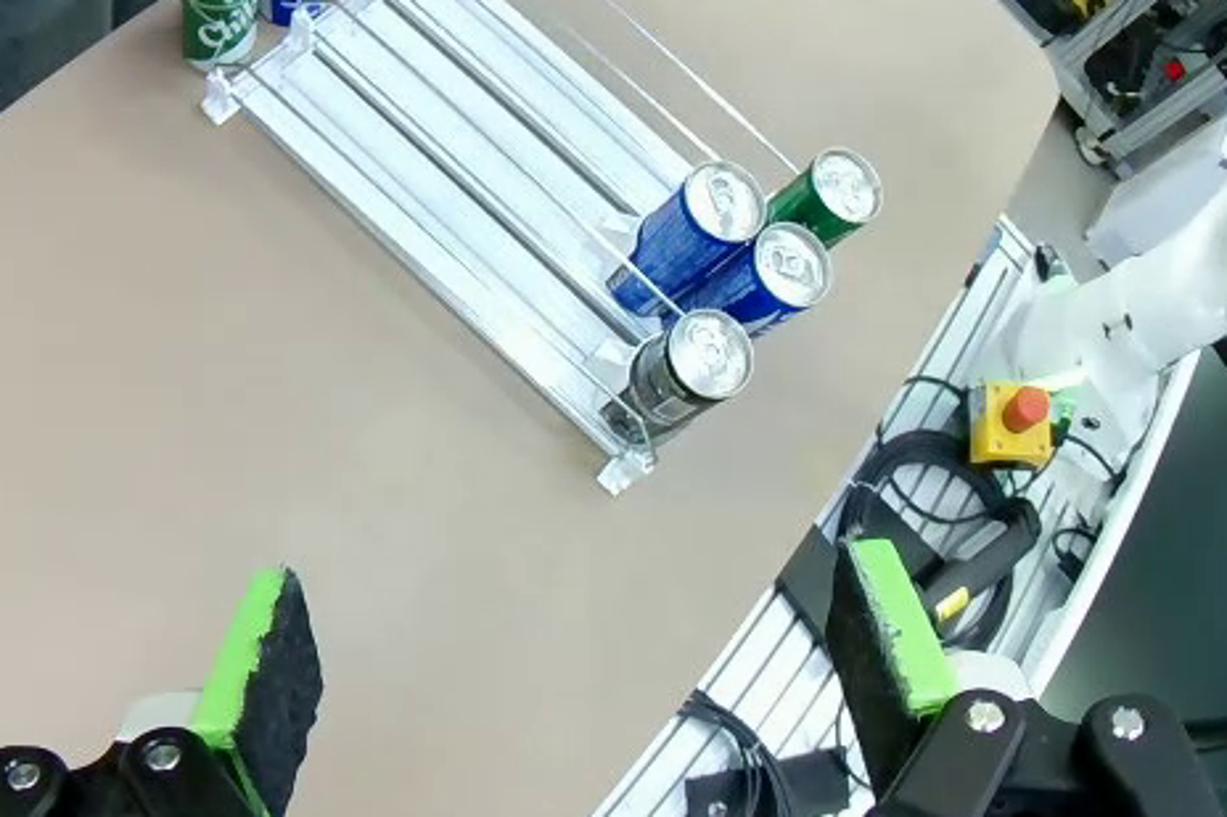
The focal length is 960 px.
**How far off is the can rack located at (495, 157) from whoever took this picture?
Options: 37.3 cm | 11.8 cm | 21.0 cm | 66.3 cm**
66.3 cm

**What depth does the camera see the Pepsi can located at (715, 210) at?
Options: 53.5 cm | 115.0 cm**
53.5 cm

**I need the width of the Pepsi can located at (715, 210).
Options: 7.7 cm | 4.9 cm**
4.9 cm

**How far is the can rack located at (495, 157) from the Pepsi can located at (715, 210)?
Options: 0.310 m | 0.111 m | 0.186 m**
0.186 m

